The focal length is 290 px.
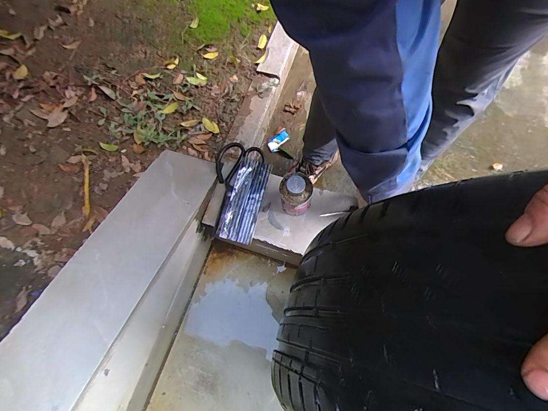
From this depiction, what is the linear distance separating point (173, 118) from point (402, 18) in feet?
2.955

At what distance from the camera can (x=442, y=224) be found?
0.210m

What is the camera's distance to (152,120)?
3.269ft

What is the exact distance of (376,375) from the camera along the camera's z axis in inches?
7.43

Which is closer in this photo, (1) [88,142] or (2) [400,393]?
(2) [400,393]

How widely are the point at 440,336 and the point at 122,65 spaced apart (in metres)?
1.262

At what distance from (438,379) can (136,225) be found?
0.540 m

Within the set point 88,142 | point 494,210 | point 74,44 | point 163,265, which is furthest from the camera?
point 74,44

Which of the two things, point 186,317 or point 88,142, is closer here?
point 186,317

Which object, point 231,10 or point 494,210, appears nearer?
point 494,210

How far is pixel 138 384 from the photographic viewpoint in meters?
0.546

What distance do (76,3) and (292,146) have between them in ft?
3.385

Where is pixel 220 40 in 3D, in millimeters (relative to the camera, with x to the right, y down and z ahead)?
(-210, -648, 1153)

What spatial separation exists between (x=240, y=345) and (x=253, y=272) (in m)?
0.162

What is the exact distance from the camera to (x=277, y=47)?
1136 mm

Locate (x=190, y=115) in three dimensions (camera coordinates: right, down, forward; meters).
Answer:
(-0.291, -0.315, 1.027)

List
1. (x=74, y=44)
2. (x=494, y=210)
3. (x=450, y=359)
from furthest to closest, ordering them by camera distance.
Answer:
1. (x=74, y=44)
2. (x=494, y=210)
3. (x=450, y=359)

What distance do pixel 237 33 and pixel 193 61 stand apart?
0.226 meters

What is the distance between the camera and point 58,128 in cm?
92.9

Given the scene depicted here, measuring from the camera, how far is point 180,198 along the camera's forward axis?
0.613 meters

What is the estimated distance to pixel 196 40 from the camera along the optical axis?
1142 mm

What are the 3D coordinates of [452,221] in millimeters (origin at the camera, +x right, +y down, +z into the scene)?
(126, 11, 208)

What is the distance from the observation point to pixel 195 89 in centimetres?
107.4
